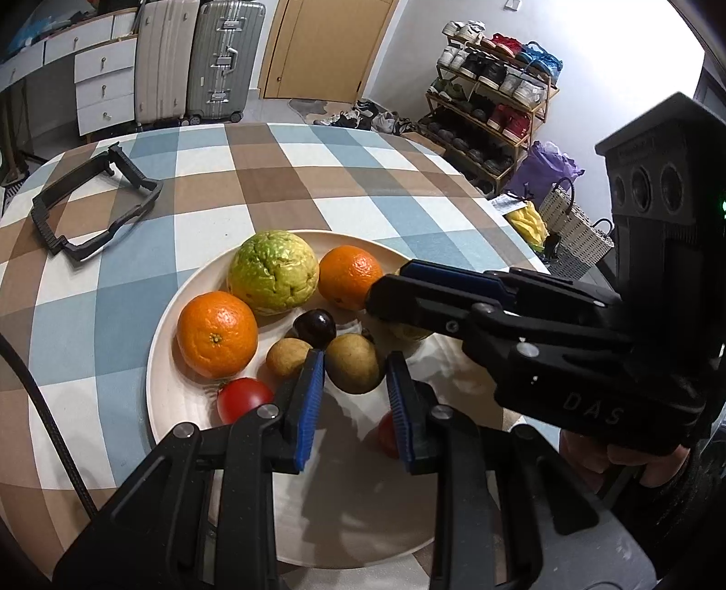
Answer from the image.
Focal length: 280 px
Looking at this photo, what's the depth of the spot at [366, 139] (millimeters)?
473
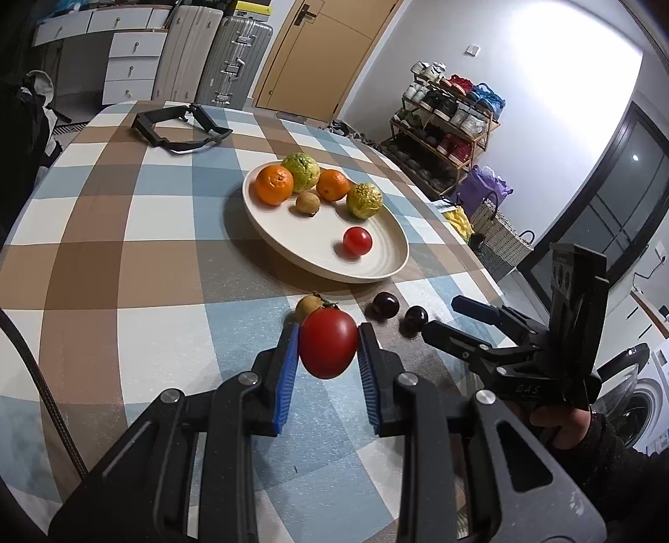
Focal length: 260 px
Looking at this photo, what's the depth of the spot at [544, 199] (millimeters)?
1399
